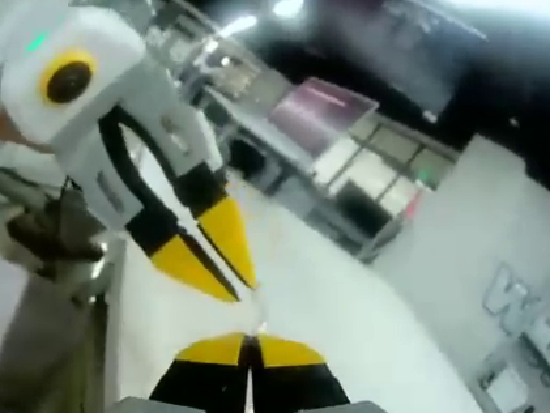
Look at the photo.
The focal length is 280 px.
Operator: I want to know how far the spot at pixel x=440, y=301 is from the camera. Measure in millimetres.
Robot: 2280 millimetres.
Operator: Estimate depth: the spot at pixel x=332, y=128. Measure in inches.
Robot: It's about 27.0 inches away.
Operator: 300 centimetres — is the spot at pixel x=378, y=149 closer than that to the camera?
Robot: No.
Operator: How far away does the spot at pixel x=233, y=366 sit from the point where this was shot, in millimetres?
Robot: 80 millimetres.
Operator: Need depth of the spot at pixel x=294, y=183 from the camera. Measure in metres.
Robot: About 2.495 metres from the camera.
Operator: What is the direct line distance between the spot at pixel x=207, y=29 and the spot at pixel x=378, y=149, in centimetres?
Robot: approx 347.8 centimetres
